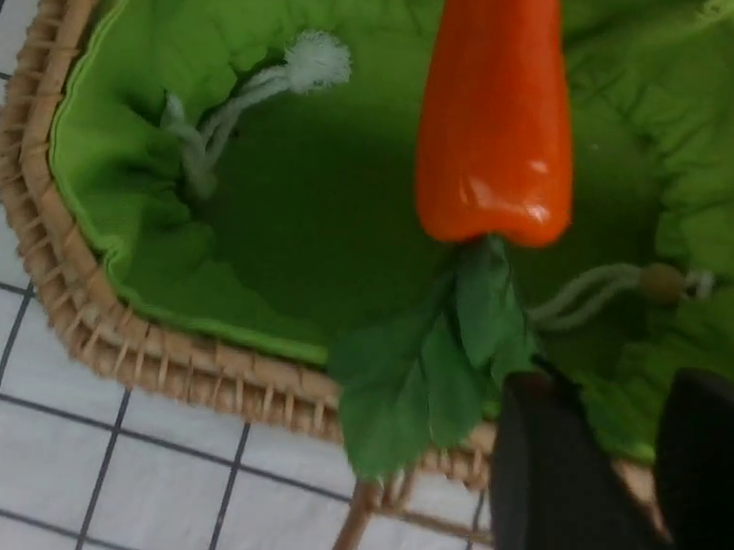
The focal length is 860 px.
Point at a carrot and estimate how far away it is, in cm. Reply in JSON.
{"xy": [494, 146], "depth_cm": 17.7}
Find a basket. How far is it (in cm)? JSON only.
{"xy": [168, 362], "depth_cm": 22.4}
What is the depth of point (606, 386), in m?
0.31
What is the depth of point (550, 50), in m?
0.19
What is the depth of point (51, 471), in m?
0.33
